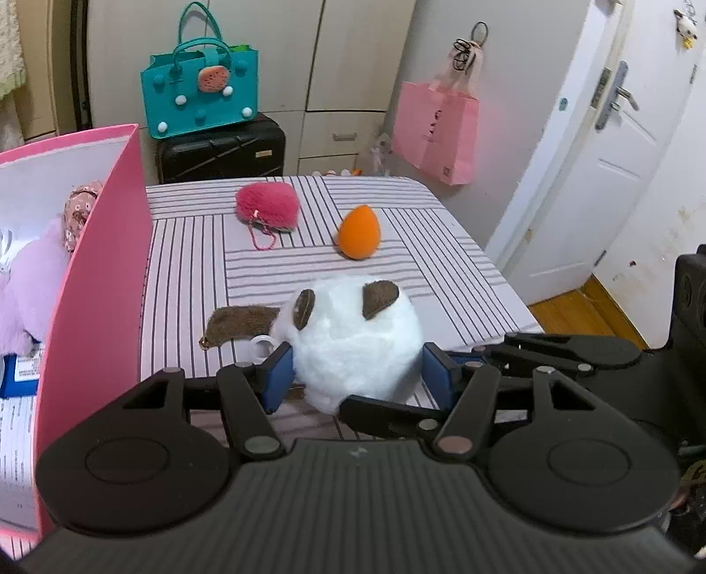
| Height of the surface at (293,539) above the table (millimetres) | 149 |
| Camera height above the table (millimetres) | 201 |
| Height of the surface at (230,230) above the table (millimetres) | 0 |
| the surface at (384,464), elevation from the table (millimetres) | 144 |
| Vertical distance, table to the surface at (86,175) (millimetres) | 70 |
